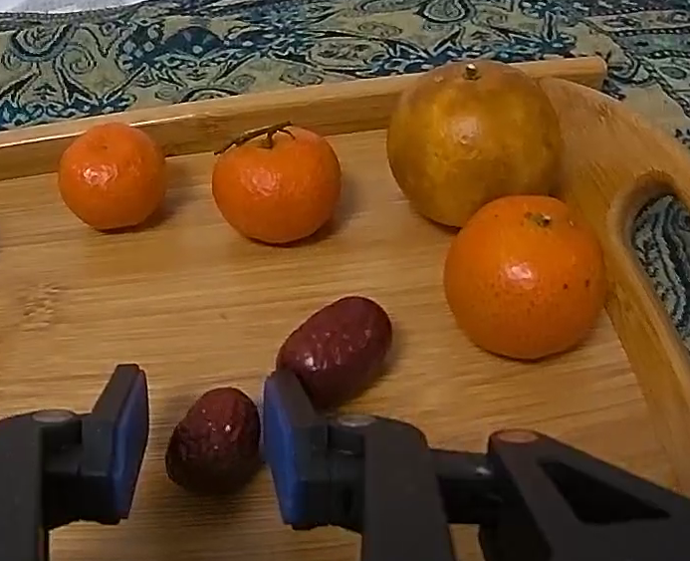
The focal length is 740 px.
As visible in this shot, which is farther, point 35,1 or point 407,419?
point 35,1

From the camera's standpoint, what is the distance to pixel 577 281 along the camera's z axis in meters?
0.17

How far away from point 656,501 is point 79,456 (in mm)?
75

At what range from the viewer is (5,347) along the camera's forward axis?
0.20m

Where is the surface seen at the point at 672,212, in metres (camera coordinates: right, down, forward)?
(0.114, -0.020, 0.239)

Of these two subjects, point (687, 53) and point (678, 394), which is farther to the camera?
point (687, 53)

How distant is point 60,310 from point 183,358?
4.6 cm

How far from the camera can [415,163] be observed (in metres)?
0.21

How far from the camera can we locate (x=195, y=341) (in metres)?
0.20

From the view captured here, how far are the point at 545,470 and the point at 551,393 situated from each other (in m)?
0.10

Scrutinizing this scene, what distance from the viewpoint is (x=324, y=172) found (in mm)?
220

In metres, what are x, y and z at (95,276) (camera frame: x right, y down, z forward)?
(-0.078, -0.001, 0.224)

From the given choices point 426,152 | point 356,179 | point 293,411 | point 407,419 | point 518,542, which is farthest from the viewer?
point 356,179

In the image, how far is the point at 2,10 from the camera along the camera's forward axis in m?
0.54

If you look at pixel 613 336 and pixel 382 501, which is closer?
pixel 382 501

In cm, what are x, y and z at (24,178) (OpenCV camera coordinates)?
(-12.4, -3.9, 26.8)

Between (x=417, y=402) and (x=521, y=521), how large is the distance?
10.3 centimetres

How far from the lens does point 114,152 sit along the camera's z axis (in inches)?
8.98

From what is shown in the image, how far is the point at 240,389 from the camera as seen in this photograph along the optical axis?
7.48 inches

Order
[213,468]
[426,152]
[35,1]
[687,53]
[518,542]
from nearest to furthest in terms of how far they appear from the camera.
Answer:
[518,542], [213,468], [426,152], [687,53], [35,1]

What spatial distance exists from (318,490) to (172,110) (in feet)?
0.65

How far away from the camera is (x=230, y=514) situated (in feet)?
0.54

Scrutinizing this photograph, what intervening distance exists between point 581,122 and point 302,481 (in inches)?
7.05
